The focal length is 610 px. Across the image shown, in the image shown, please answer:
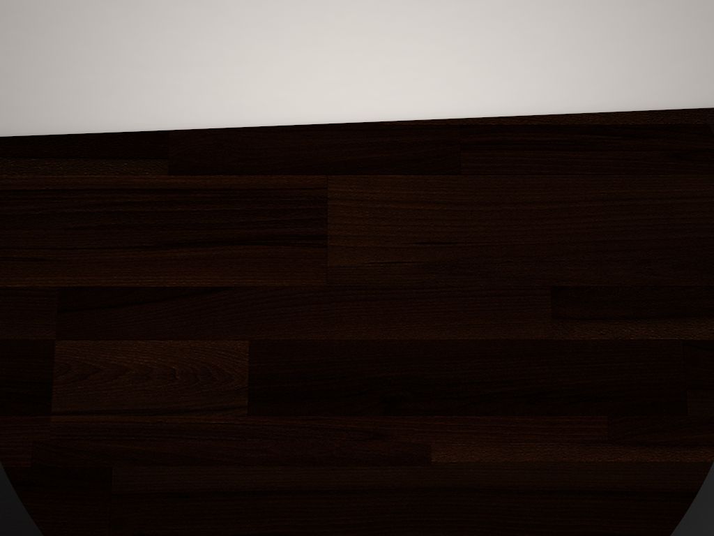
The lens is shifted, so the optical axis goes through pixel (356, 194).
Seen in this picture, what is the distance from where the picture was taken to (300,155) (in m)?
0.48

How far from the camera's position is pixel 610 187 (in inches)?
19.0

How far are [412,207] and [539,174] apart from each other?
0.34ft

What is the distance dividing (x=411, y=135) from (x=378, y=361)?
176mm

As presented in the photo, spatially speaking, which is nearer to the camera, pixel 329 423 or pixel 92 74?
pixel 92 74

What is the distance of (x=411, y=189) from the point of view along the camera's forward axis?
0.48m

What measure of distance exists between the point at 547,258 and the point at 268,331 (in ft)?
0.73

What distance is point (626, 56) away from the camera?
275 millimetres

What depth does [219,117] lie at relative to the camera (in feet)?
1.15

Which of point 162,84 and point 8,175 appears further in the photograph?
point 8,175

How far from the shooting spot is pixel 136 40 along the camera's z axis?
232 millimetres

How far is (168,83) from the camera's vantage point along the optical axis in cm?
28

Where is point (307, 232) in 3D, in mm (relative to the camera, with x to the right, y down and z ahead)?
(-39, 29, 477)

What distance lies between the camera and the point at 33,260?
0.47 m

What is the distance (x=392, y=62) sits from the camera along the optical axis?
0.27 meters

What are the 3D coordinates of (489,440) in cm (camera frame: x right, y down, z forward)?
(10, 18, 46)

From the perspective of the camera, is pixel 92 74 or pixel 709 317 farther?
pixel 709 317

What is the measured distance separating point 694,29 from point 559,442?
0.33m

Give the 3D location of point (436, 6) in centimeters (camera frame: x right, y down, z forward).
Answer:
(3, -6, 21)

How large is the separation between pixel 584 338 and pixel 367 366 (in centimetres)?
17

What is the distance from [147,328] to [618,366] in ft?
1.18
